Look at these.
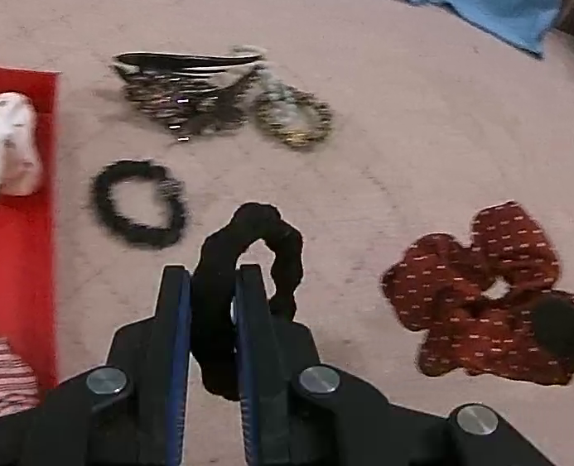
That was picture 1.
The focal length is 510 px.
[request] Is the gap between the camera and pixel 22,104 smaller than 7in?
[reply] No.
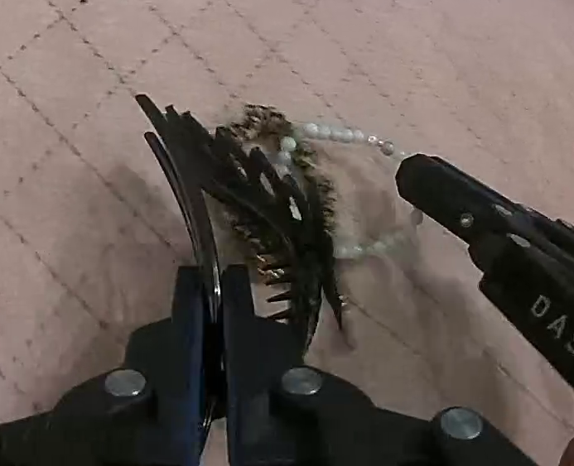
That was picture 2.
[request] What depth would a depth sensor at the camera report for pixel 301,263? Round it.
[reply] 6in.
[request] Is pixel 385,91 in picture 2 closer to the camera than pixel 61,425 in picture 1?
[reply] No.
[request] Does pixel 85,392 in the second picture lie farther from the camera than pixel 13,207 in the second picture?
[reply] No.
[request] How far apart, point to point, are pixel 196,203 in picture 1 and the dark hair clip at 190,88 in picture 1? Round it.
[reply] 3in.
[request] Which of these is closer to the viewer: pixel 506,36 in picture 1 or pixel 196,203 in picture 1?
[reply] Pixel 196,203 in picture 1.
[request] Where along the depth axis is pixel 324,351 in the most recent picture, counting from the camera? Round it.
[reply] 7in.
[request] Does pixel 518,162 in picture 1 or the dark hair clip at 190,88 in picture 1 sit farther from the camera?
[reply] Pixel 518,162 in picture 1.
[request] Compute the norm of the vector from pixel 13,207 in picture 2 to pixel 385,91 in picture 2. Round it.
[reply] 7in.
